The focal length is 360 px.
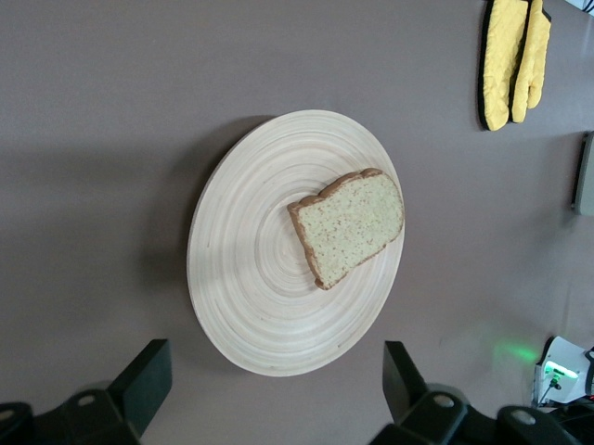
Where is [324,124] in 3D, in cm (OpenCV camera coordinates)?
(2.6, -11.0, 38.7)

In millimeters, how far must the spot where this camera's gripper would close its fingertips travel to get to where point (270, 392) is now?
327

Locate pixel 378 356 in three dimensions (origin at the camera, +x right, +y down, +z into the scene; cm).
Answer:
(12.7, 21.1, 58.3)

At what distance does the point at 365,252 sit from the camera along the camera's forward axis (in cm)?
45.8

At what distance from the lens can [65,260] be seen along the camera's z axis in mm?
292

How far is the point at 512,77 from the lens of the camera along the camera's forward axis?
0.675 metres

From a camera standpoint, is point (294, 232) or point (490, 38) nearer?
point (294, 232)

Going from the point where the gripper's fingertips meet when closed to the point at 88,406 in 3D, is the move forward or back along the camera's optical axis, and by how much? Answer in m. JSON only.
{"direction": "back", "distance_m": 0.061}

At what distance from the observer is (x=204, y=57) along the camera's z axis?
33.6 cm

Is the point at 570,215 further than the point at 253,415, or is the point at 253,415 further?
the point at 570,215

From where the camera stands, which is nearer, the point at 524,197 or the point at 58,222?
the point at 58,222

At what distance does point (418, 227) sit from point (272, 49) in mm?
364

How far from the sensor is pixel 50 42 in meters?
0.265

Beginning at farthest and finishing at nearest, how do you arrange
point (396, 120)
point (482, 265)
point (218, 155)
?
1. point (482, 265)
2. point (396, 120)
3. point (218, 155)

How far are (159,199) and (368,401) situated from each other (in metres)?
0.469

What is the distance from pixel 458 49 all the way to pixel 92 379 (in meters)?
0.670

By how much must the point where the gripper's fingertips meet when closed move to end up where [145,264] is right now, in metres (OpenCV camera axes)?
(-0.134, -0.027, 0.170)

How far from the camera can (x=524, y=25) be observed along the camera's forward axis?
66.9 cm

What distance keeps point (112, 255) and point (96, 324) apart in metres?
0.063

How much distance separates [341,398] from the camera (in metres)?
0.542

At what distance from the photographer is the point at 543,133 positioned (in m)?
0.855

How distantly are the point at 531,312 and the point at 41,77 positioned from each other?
1177 mm

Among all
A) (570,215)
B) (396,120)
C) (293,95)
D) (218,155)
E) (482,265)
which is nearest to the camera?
(218,155)

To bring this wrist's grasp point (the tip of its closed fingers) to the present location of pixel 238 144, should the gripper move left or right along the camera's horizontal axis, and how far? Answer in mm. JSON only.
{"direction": "left", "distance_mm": 44}

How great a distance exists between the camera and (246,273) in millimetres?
384

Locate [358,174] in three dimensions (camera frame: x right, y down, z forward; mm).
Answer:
(71, -62, 433)

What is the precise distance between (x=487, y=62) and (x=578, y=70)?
524 millimetres
